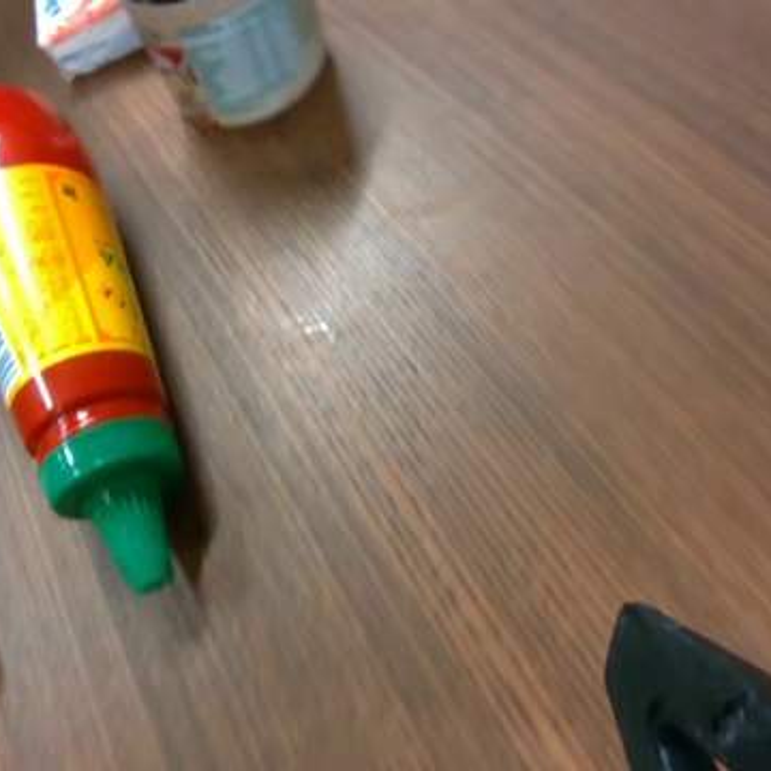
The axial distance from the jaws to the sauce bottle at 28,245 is 13.4 centimetres.
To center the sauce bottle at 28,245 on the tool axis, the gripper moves 7.9 centimetres to the left and 2.3 centimetres up.
